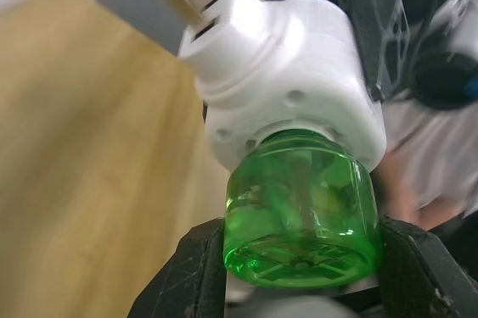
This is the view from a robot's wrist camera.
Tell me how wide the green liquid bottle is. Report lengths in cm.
To fit around the green liquid bottle, the fingers should spread 3.9 centimeters.
